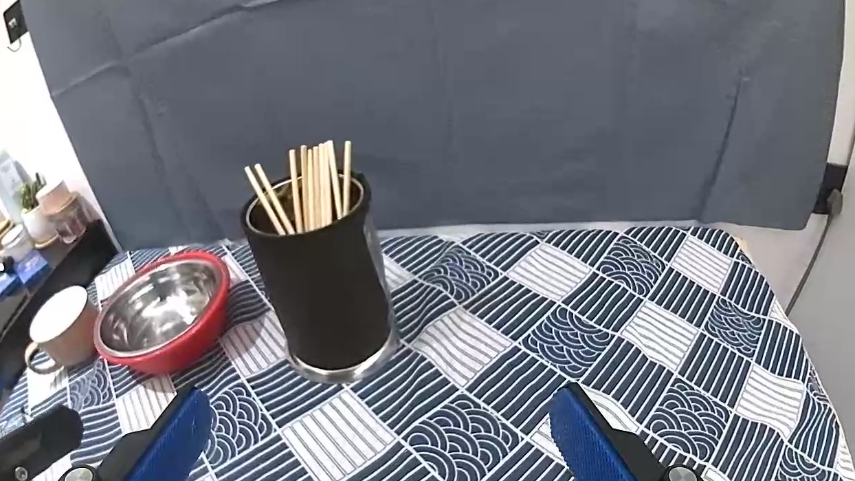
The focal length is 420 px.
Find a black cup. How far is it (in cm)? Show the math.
Position in the image: (324, 276)
Edge pixels: (268, 296), (382, 271)
Size in the image = √((382 - 268)² + (296 - 271)²) = 117 px
Real size ≈ 9.8 cm
Distance from the camera = focal length · real size / size in the image = 420 · 9.8 / 117 = 35.2 cm
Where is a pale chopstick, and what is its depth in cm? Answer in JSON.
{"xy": [256, 186], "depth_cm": 35.3}
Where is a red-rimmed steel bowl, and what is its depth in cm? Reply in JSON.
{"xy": [168, 313], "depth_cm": 47.6}
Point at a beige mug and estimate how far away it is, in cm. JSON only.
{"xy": [60, 329], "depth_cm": 40.7}
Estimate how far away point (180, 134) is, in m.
0.502
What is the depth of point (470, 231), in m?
0.532
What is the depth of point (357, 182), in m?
0.348
